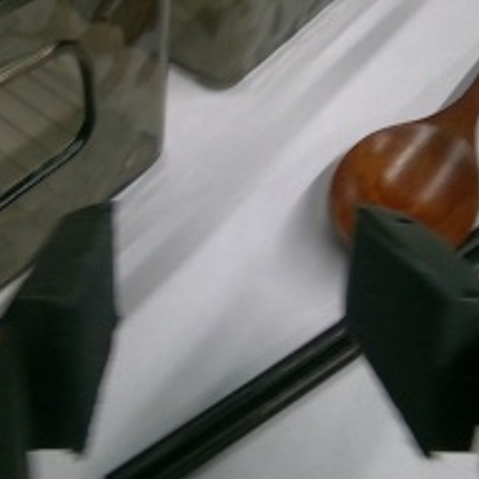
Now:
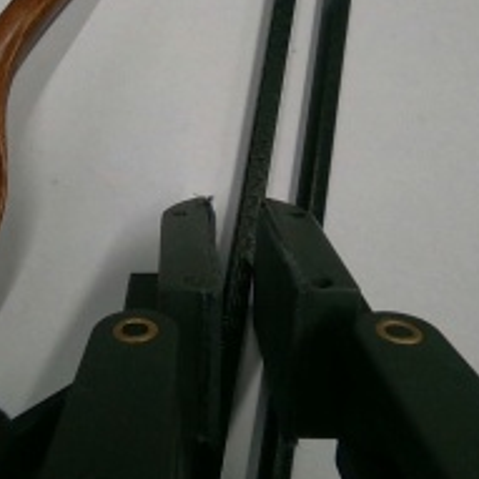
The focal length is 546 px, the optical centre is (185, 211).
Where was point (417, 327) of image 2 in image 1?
on the gripper
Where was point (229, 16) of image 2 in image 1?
out of view
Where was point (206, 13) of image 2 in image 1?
out of view
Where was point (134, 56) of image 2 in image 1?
out of view
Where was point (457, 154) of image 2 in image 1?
out of view
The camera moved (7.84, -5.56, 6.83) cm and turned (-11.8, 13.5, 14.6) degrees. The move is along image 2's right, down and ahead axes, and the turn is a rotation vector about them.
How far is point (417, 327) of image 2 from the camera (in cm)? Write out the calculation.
In image 1: it moves with the camera, so can't triangulate
Depth by eye ≈ 7.0 cm
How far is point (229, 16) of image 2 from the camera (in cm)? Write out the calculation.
In image 1: out of view, so can't triangulate
Depth by eye ≈ 15.1 cm
